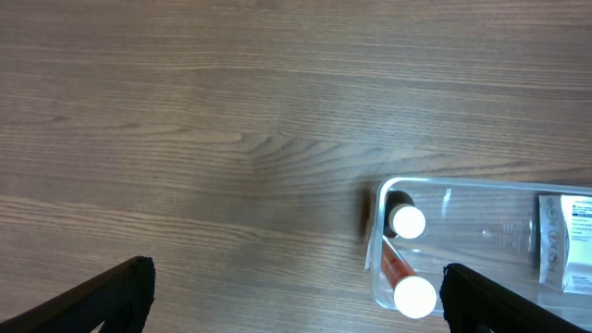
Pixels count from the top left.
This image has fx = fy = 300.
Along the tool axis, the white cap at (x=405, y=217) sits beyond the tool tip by sixteen centimetres.
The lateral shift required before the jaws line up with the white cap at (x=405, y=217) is ten centimetres right.
